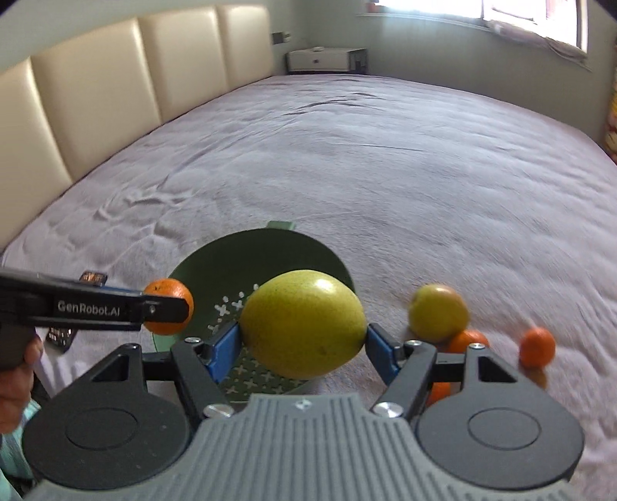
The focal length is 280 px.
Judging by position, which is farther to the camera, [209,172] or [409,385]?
[209,172]

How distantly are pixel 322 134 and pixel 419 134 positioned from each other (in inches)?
10.39

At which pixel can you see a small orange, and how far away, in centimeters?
[536, 347], 22.1 centimeters

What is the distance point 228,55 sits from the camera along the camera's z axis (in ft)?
3.875

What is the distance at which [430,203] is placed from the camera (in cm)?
45.8

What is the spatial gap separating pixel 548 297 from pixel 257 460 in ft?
1.382

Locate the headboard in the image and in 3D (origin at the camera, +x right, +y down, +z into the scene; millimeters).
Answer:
[96,100], at (-738, -566, 712)

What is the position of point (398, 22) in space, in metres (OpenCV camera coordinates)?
(0.688, -1.723, 1.489)

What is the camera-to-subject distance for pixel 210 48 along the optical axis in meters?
1.062

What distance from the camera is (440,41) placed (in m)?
1.436

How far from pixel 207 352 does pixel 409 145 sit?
26.86 inches

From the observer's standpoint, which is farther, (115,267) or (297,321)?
(115,267)

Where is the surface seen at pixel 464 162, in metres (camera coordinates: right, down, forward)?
(0.364, -0.221, 0.560)

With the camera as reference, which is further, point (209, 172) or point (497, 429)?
point (209, 172)

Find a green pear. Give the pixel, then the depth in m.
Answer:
(303,323), 0.117 m

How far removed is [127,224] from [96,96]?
0.661 metres

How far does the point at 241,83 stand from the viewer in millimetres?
1351

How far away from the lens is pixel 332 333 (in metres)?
0.118

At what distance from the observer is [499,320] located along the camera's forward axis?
28.4 centimetres

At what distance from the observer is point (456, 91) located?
109.8 cm
